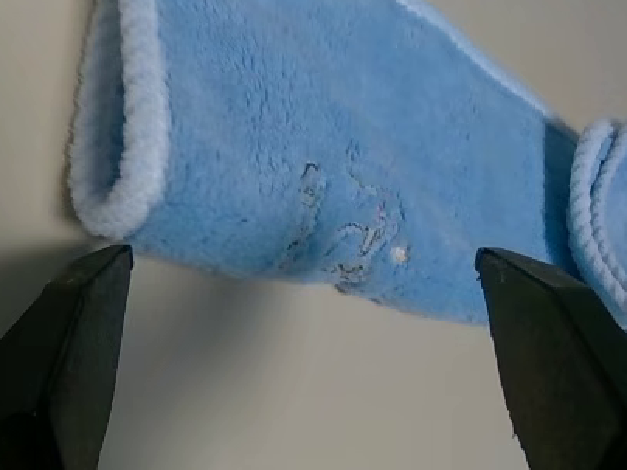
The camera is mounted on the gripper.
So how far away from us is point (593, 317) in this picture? about 9.5 cm
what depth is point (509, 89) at about 26.6 cm
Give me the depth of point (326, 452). about 16.9 cm
